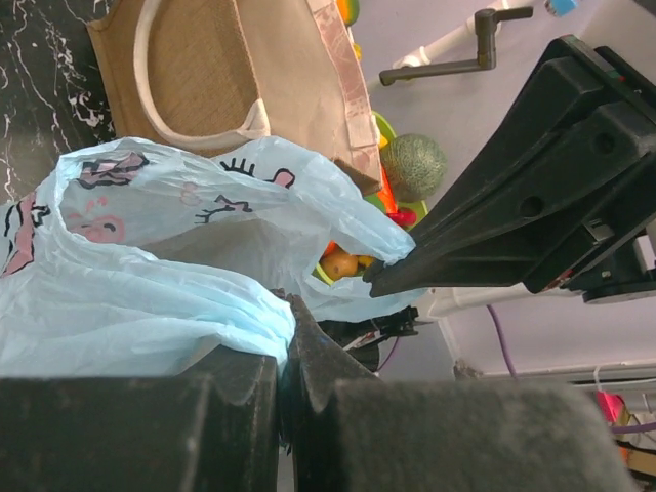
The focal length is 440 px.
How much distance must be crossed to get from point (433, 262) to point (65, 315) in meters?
0.151

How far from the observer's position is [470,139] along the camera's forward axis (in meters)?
0.836

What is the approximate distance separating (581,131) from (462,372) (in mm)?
847

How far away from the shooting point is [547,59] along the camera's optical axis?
185 mm

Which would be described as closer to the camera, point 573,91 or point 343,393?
point 343,393

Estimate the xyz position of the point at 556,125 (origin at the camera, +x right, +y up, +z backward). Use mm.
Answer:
(86, 46, -175)

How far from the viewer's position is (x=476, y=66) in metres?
0.729

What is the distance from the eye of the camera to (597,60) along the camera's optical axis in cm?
17.5

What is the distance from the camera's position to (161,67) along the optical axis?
17.03 inches

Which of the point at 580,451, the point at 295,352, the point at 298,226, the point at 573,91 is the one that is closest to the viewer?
the point at 580,451

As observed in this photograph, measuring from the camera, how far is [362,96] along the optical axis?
50.0 cm

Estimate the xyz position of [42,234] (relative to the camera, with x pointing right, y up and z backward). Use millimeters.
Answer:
(-105, 4, -153)

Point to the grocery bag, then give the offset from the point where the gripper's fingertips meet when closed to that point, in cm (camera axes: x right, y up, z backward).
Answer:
(120,297), offset (-4.8, 0.3, 1.9)

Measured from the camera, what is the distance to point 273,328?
0.108 metres

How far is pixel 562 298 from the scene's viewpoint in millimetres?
818

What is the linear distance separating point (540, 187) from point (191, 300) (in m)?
0.141

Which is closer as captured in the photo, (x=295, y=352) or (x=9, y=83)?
(x=295, y=352)

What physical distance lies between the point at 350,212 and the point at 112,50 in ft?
1.542
